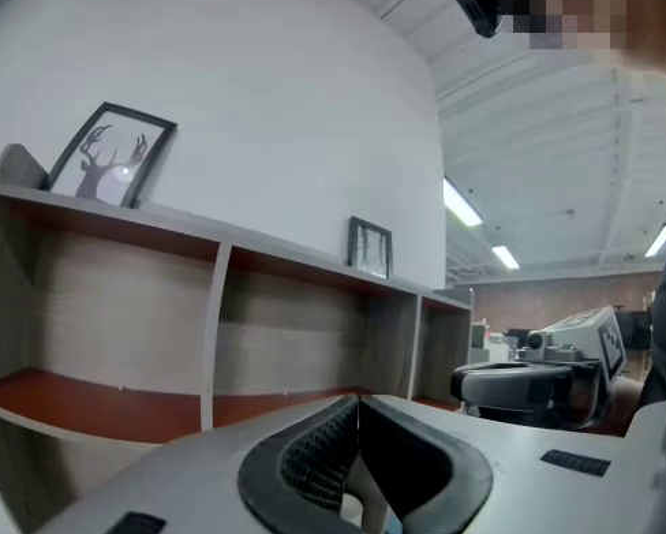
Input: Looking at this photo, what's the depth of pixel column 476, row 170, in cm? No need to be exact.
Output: Depth: 190 centimetres.
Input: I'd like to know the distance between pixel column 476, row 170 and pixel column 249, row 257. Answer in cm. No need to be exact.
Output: They're about 258 centimetres apart.
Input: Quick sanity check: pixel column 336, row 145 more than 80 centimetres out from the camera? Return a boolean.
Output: false
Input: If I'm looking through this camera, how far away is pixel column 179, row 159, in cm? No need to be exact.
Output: Estimated at 29 centimetres.
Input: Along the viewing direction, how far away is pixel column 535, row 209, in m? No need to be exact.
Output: Roughly 2.08 metres from the viewpoint.
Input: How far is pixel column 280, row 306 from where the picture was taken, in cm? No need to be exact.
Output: Looks like 35 centimetres.
